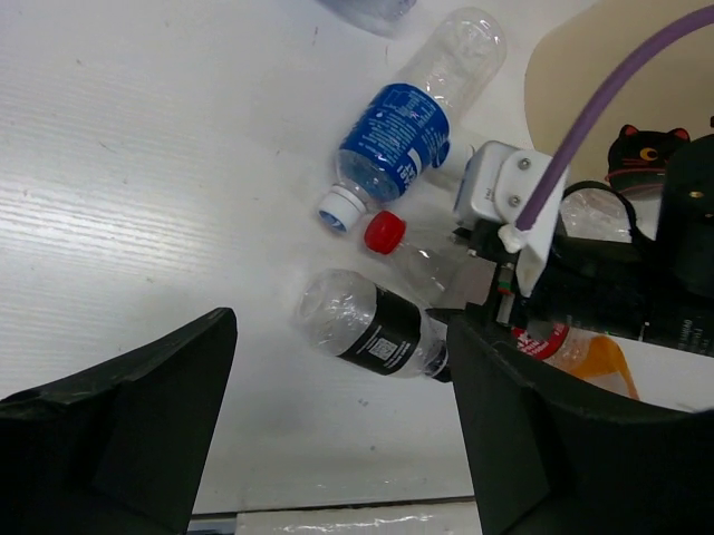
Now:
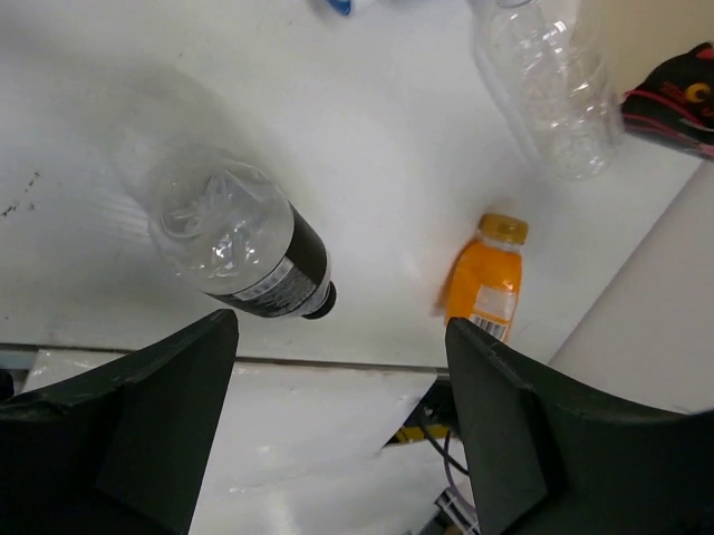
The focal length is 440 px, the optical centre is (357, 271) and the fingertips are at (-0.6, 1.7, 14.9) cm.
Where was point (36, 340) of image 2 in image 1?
[235, 507]
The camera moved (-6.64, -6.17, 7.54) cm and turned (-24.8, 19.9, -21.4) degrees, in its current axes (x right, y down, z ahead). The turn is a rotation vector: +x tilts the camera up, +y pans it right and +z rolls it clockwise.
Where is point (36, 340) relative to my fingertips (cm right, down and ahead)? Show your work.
Match in image 1: (235, 507)
Lens distortion: small
With the camera's turn undone = (235, 507) rotated by (24.8, -19.9, 21.4) degrees = (18, 229)
Shift in y = 229 - 340 = -111 px
Pixels from centre = 229 - 271 = -42 px
Depth = (focal length · move down - pixels from centre · move ahead) / shift = (440 · (-6.17) - (-42) · 7.54) / (-111) = (-2714.8 - (-316.68)) / (-111) = -2398.12 / (-111) = 21.6 cm
Right of the camera ≈ -16.0 cm
Down from the camera ≈ 3.4 cm
Offset = (right, down, depth) - fingertips = (-16.0, 3.4, 21.6) - (-0.6, 1.7, 14.9) = (-15.4, 1.7, 6.7) cm
If I closed now, would that point be between the fingertips? no
